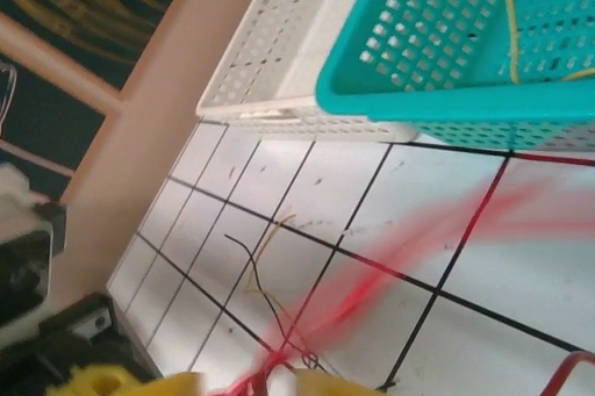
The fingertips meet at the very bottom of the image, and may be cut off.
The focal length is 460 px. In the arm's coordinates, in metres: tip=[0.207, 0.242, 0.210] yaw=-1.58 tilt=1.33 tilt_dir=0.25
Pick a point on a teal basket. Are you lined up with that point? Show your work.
Teal basket: pixel (420, 55)
Spot straight below the gripper: below the image
Offset right in the image ~ 0.041 m
Offset up in the image ~ 0.265 m
Image right, in the arm's axes = (cos(yaw), sin(yaw)) = (cos(-1.58), sin(-1.58)) = (-0.009, -1.000)
Image up, in the arm's axes = (-sin(yaw), cos(yaw)) = (1.000, -0.009)
Move = offset right * image right + offset up * image up = 0.041 * (-0.009, -1.000) + 0.265 * (1.000, -0.009) = (0.265, -0.043) m
New position = tip + move = (0.207, 0.242) + (0.265, -0.043) = (0.472, 0.199) m
Length of the move = sqrt(0.265**2 + (-0.043)**2) = 0.268 m
Lined up (within 0.02 m)? 0.268 >= 0.02, so no
